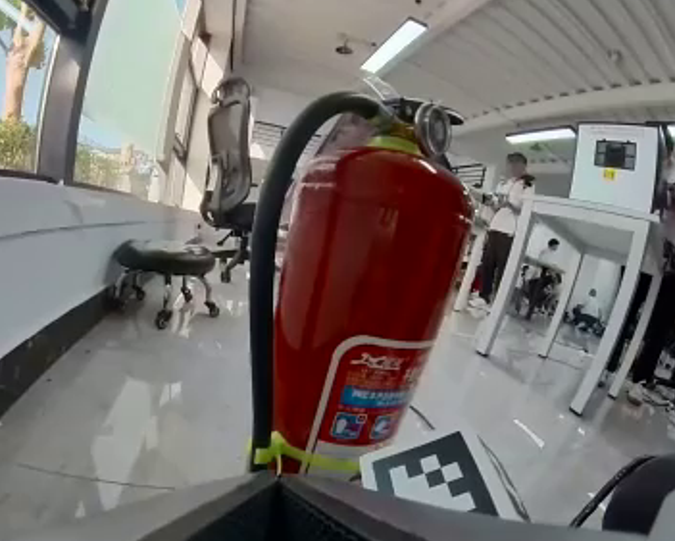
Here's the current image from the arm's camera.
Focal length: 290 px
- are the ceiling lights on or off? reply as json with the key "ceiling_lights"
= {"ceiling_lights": "on"}
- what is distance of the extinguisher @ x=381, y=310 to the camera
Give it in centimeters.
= 17.2
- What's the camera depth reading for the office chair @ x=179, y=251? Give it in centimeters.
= 81.8
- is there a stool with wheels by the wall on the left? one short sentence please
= yes, there's a dark-topped stool on wheels there.
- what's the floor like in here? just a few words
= shiny, pale tiled floor
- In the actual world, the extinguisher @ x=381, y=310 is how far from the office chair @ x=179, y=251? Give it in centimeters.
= 82.6
